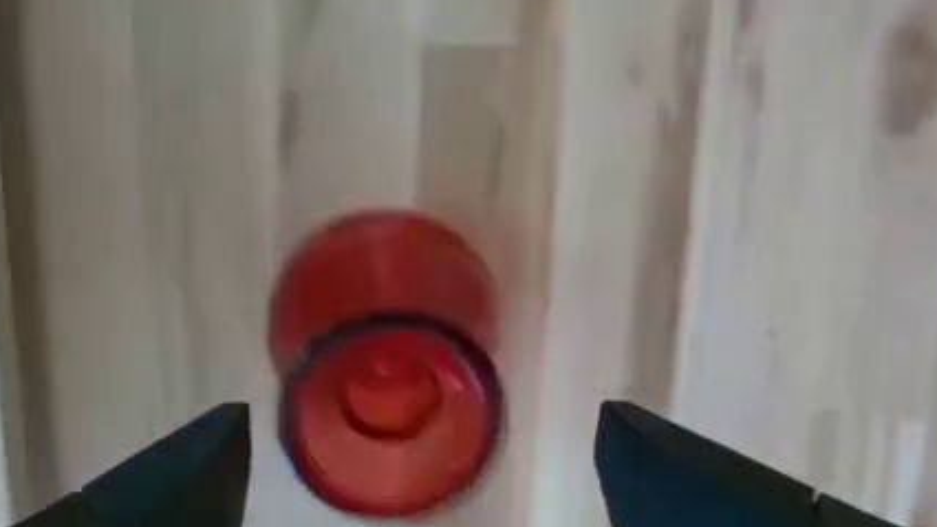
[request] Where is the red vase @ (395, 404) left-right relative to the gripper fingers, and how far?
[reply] left by 5 mm
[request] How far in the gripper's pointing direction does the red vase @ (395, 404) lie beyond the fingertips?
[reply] 33 mm
